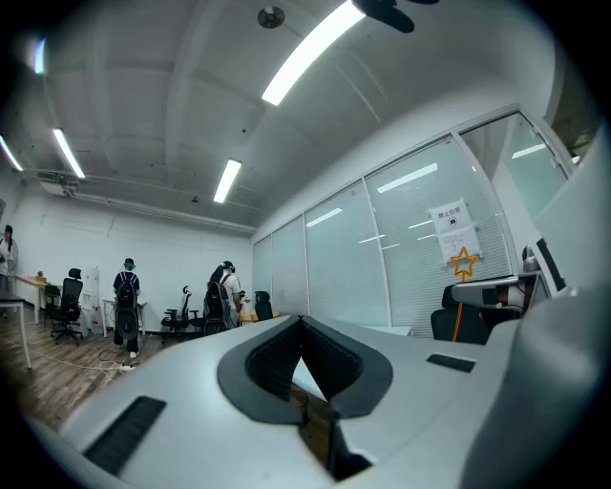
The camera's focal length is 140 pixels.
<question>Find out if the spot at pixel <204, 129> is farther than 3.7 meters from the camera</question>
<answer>no</answer>
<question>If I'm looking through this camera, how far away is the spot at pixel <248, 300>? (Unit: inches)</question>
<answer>approximately 86.6 inches</answer>
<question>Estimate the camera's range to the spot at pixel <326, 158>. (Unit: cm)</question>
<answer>approximately 220.8 centimeters</answer>
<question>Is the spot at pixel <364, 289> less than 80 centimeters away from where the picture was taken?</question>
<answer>no</answer>
